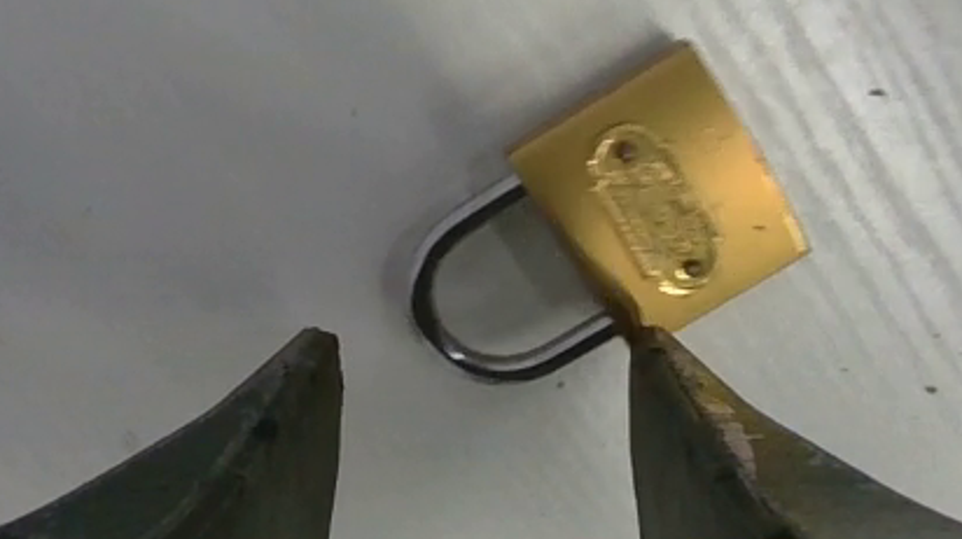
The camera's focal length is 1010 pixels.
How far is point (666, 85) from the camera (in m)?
0.144
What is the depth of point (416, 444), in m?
0.166
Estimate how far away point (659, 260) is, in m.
0.148
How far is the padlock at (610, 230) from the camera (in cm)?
15.3
